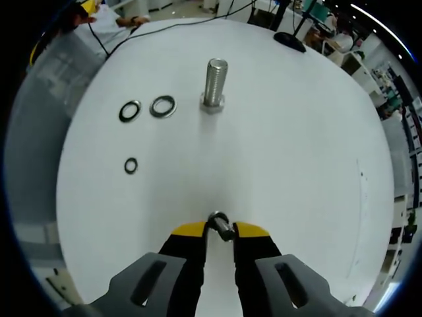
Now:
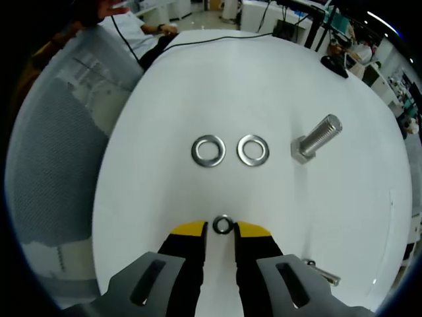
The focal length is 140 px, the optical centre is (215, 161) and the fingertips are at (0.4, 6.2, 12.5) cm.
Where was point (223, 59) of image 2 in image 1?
[174, 45]
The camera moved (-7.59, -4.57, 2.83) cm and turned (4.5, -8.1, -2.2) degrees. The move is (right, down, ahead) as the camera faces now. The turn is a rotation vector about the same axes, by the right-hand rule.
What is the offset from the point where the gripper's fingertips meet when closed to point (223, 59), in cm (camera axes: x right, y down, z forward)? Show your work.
In image 1: (174, 45)
Lens distortion: too large to triangulate
Depth by eye ≈ 20.5 cm
Right of the camera ≈ 1.3 cm
Down from the camera ≈ -18.3 cm
From the fingertips = (right, down, depth) - fingertips = (1.3, -18.3, 20.5) - (0.4, 6.2, 12.5) = (0.9, -24.5, 8.0) cm
Is that point where the fingertips would close? no
